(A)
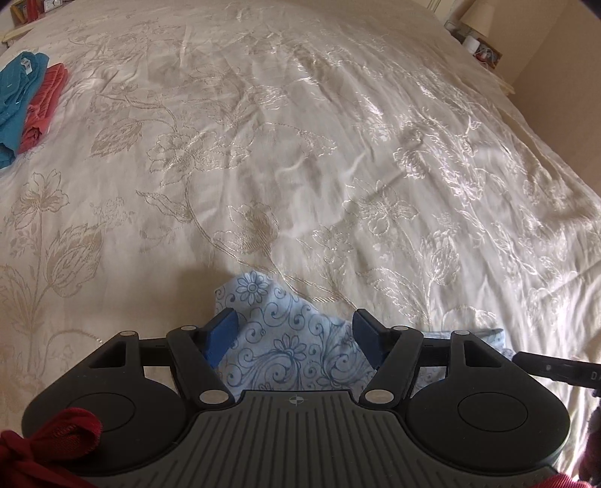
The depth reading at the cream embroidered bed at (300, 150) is 27.1 cm.
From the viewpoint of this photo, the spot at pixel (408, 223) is 26.6 cm away.
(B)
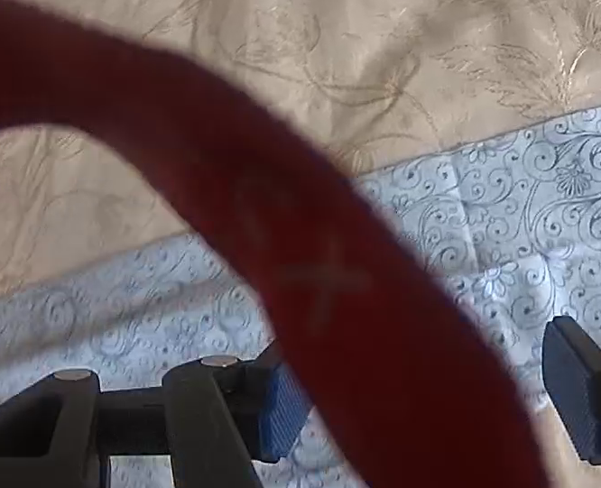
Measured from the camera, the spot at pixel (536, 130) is 30.7 cm away.
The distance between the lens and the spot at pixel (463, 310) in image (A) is 24.1 cm.
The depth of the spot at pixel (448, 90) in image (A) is 50.8 cm.
